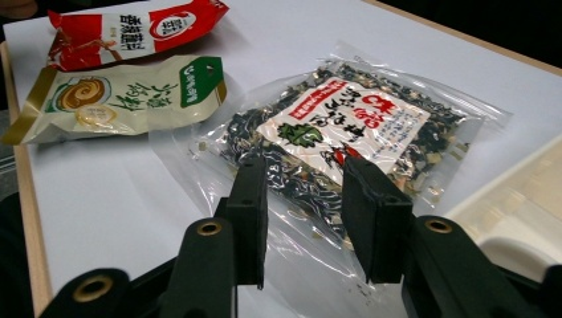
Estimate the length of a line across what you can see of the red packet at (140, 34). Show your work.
True span: about 17.3 cm
Endpoints: (53, 42), (211, 29)
Span in pixels = sqrt((211 - 53)^2 + (42 - 29)^2) = 159 px
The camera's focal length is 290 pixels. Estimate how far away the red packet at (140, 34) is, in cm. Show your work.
Depth = focal length * true span / span in pixels = 290 * 17.3 / 159 = 31.6 cm
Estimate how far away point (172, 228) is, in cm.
18.6
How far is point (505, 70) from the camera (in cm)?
33.8
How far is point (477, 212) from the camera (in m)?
0.160
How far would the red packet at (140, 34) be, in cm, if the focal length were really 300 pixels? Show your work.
Depth = focal length * true span / span in pixels = 300 * 17.3 / 159 = 32.6 cm
